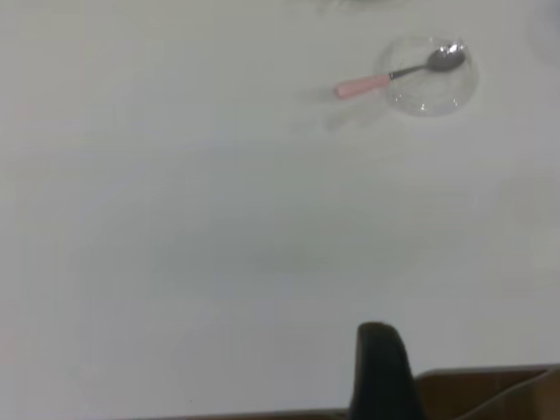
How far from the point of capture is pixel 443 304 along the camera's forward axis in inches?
18.70

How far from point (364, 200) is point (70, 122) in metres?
0.266

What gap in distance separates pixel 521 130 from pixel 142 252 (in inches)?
13.34

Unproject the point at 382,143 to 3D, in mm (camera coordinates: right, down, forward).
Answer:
(89, -58, 540)

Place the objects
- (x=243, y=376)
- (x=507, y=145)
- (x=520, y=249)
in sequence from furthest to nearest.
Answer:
(x=507, y=145) → (x=520, y=249) → (x=243, y=376)

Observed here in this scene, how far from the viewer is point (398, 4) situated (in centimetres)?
60.9

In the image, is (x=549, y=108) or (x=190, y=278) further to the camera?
(x=549, y=108)

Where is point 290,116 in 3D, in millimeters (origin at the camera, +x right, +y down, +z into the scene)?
(9, -83, 553)

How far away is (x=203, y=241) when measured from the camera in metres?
0.500

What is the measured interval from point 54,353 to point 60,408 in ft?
0.133

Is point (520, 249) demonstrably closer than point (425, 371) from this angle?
No

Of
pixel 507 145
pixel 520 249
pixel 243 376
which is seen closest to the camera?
pixel 243 376

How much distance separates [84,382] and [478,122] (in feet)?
1.270

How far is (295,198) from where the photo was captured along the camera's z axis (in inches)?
20.33

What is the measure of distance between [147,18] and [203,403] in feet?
1.207

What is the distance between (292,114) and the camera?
554 mm

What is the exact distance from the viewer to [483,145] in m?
0.538

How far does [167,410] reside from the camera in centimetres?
44.3

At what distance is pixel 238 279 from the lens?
48.5 cm

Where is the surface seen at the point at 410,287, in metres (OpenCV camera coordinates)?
(0.101, 0.061, 0.481)

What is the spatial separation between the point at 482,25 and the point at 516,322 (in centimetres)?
28.9

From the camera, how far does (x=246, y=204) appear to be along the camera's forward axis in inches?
20.25

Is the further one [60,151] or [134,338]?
[60,151]
